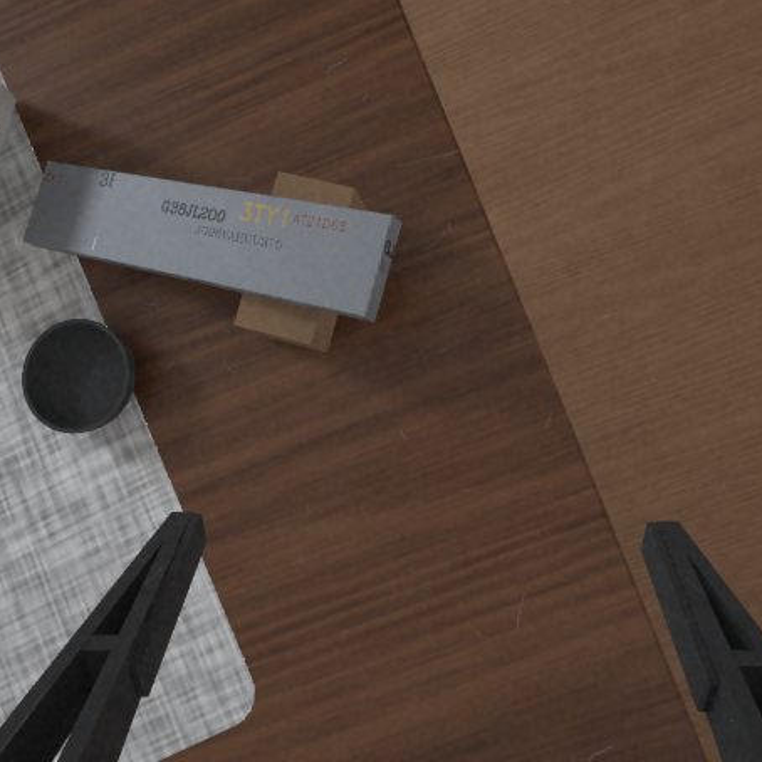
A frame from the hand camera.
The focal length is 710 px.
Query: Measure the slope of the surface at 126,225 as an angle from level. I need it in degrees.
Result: 14 deg.
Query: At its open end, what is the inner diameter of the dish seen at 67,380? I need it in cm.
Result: 5.0cm.
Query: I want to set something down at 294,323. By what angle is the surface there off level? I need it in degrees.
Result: 0 deg.
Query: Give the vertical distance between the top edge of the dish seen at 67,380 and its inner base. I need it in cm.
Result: 1.1cm.
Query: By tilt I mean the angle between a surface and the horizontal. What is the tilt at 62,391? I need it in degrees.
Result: 0 deg.
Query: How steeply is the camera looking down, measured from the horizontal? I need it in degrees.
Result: 80 deg.
